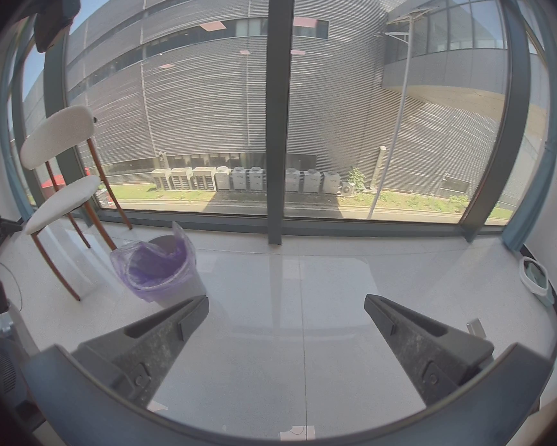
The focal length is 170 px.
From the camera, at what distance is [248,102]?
1.886 feet

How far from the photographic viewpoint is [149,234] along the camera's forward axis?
83.4 cm

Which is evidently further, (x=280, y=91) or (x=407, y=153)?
(x=407, y=153)

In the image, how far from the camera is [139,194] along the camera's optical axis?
2.898 ft

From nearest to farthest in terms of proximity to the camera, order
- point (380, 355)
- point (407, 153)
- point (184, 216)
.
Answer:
point (380, 355) < point (407, 153) < point (184, 216)

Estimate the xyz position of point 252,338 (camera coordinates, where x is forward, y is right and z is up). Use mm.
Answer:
(483, -88, -379)

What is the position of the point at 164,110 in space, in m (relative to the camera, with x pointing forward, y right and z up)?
(0.590, -0.538, 0.513)

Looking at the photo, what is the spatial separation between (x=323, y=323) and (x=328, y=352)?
101mm

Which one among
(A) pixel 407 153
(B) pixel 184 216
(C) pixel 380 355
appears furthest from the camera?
(B) pixel 184 216

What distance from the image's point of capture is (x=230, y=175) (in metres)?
0.792

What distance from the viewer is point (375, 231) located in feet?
2.766

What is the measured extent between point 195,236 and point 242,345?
0.592 meters

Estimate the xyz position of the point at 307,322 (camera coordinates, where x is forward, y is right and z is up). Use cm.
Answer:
(52.9, 9.9, -34.8)

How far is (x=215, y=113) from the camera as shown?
1.996ft

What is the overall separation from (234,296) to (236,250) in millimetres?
238

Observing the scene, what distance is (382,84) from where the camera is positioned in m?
0.455

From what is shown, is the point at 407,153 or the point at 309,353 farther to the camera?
the point at 407,153

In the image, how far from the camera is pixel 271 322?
1.737 ft

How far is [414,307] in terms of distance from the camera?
1.726 ft

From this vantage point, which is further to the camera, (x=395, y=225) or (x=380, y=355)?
(x=395, y=225)

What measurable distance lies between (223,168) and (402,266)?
3.342 feet

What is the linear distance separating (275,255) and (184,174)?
63.9cm

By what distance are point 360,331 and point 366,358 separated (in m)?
0.099
